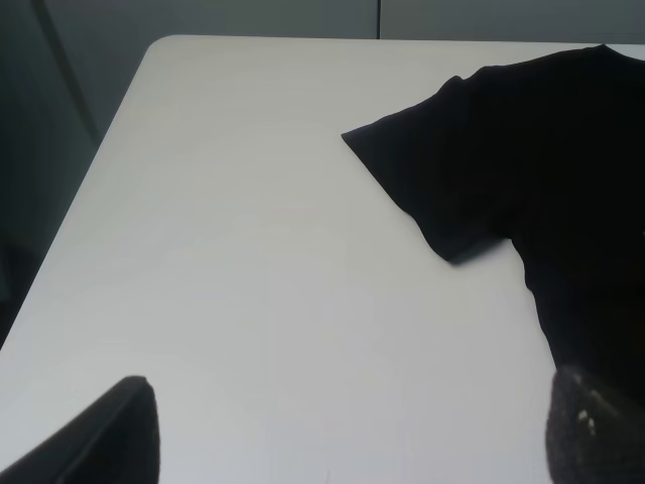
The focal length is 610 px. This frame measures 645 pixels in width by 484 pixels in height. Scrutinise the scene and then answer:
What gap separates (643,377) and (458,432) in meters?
0.112

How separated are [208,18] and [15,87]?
0.290m

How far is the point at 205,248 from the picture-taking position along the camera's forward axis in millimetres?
456

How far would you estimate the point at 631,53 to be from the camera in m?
0.617

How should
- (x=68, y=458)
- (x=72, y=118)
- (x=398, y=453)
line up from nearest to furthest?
1. (x=68, y=458)
2. (x=398, y=453)
3. (x=72, y=118)

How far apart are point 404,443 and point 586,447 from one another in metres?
0.265

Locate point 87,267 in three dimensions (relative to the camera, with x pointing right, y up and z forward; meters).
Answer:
(-0.168, -0.021, 0.443)

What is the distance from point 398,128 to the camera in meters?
0.538

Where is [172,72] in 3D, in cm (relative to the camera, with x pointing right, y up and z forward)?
(-14.6, 16.4, 60.7)

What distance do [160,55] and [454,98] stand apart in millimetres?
296

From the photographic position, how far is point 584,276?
0.414 metres

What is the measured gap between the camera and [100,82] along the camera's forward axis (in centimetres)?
81.6

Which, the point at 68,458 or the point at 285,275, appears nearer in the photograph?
the point at 68,458

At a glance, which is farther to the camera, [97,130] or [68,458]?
[97,130]

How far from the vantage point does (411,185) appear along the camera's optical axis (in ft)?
1.611

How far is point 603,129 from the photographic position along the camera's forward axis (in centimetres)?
52.2

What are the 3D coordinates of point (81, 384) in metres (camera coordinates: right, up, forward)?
(-0.146, -0.089, 0.377)

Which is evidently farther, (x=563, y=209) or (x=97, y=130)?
(x=97, y=130)

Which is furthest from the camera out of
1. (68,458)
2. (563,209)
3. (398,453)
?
(563,209)

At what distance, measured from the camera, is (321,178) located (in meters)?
0.507

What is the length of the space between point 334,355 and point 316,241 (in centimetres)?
10.0

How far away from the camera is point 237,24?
2.451ft

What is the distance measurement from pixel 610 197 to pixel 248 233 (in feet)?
0.900
